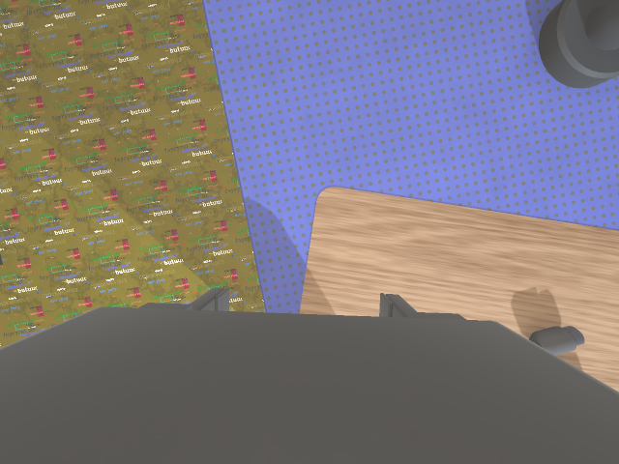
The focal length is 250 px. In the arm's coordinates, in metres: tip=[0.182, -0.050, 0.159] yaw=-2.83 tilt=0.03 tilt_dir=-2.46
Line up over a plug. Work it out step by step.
Plug: pixel (558, 338)
Spot straight below the gripper: (305, 265)
Gap right in the picture ~ 0.245 m
Gap up in the picture ~ -0.060 m
Picture right, in the arm's axes = (cos(yaw), sin(yaw)) = (cos(-2.83), sin(-2.83)) = (-0.952, -0.307)
Picture up, in the arm's axes = (-sin(yaw), cos(yaw)) = (0.307, -0.952)
Move = gap right * picture right + gap up * picture up = 0.245 * (-0.952, -0.307) + (-0.060) * (0.307, -0.952) = (-0.252, -0.018) m
Target = tip + move = (0.182, -0.050) + (-0.252, -0.018) = (-0.070, -0.068) m
Distance to move = sqrt((-0.252)**2 + (-0.018)**2) = 0.253 m
Lined up before the move (within 0.02 m)? 0.253 >= 0.02, so no
